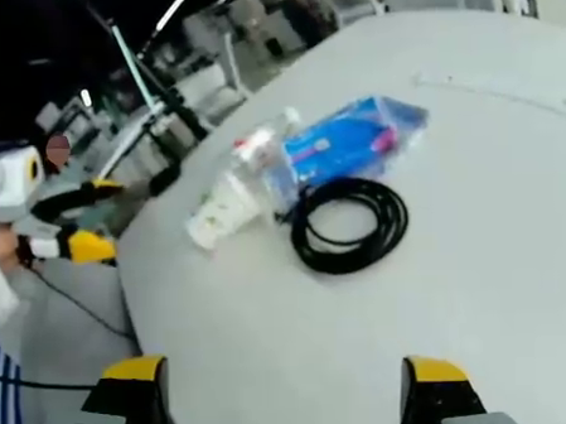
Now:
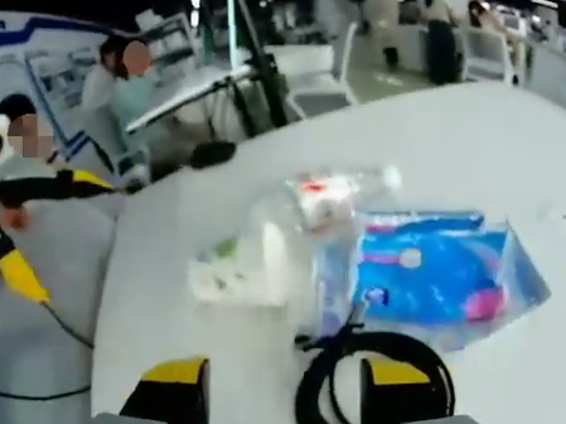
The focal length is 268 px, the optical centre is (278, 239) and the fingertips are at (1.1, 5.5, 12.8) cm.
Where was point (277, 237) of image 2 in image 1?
[237, 182]
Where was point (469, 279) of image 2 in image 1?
[367, 133]
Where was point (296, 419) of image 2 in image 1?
[301, 259]
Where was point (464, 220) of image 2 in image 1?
[346, 107]
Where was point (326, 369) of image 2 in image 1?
[303, 224]
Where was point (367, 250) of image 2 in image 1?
[293, 155]
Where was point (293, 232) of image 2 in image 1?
[246, 180]
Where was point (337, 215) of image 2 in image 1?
[269, 153]
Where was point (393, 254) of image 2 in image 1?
[309, 147]
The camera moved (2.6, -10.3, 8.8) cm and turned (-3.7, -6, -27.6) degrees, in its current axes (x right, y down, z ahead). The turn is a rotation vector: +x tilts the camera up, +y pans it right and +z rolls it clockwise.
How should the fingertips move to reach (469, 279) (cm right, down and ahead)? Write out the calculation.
Match in image 1: (367, 133)
Lens distortion: too large to triangulate
Depth by eye ≈ 17.2 cm
Right of the camera ≈ 15.2 cm
Down from the camera ≈ 3.2 cm
Offset = (right, down, depth) - fingertips = (15.2, 3.2, 17.2) - (1.1, 5.5, 12.8) = (14.1, -2.3, 4.4) cm
Between the fingers? no
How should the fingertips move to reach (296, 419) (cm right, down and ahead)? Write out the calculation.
Match in image 1: (301, 259)
Lens distortion: too large to triangulate
Depth by eye ≈ 15.2 cm
Right of the camera ≈ 1.2 cm
Down from the camera ≈ 12.2 cm
Offset = (right, down, depth) - fingertips = (1.2, 12.2, 15.2) - (1.1, 5.5, 12.8) = (0.1, 6.7, 2.4) cm
Between the fingers? no
